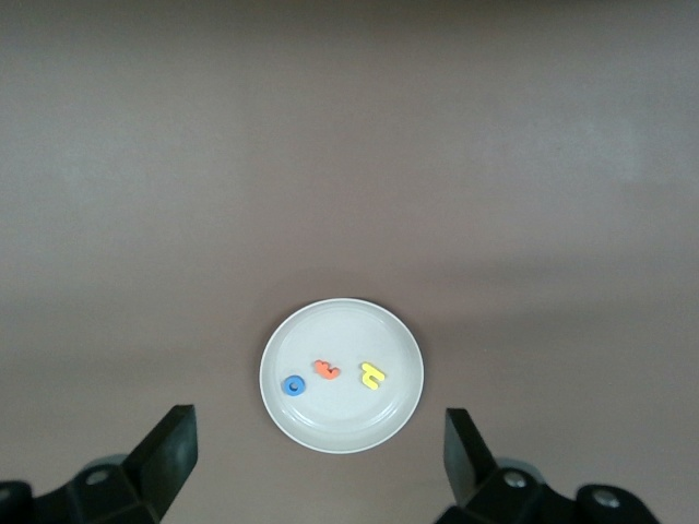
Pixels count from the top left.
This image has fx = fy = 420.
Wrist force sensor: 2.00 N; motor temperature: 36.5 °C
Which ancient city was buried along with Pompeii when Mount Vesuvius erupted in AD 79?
Herculaneum was also buried in that eruption.
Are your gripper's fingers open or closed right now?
The fingers are open, with a wide gap between them.
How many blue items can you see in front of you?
There is one blue item.
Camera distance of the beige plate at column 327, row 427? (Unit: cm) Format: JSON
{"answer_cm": 53.5}
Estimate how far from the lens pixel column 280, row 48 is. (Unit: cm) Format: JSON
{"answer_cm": 47.5}
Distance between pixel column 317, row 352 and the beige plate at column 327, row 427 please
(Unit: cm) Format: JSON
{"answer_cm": 10.0}
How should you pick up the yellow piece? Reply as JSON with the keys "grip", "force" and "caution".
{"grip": "pinch it by opposite edges with the fingertips", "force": "light", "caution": "avoid pressing down on or tipping what it rests on"}
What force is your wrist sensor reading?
2.00 N
